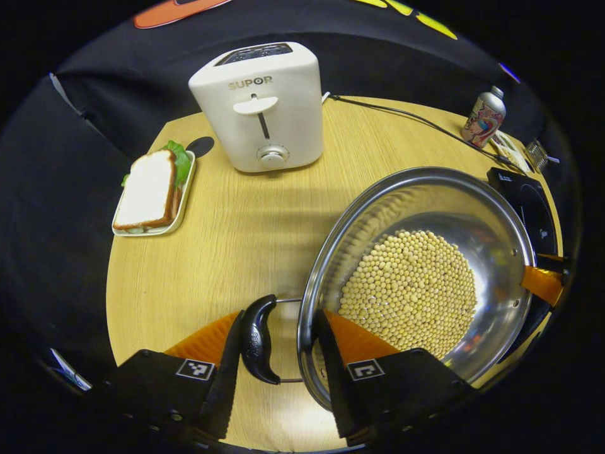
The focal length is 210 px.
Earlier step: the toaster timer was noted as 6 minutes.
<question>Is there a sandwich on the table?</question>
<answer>Yes, on the left side.</answer>
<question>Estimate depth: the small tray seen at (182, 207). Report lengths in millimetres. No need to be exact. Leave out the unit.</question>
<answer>213</answer>
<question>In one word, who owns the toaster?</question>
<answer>Unknown</answer>
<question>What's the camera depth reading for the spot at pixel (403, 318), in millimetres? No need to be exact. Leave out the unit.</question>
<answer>157</answer>
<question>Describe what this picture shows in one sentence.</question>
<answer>A gripper is at a metal pot of pale round beans on a wooden table, with a white toaster and a sandwich on a plate nearby.</answer>
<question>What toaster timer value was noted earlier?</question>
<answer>The toaster timer was noted as 6 minutes.</answer>
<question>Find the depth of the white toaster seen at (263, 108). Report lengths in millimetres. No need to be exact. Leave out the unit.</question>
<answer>134</answer>
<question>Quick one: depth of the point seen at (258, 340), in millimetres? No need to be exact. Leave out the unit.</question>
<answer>110</answer>
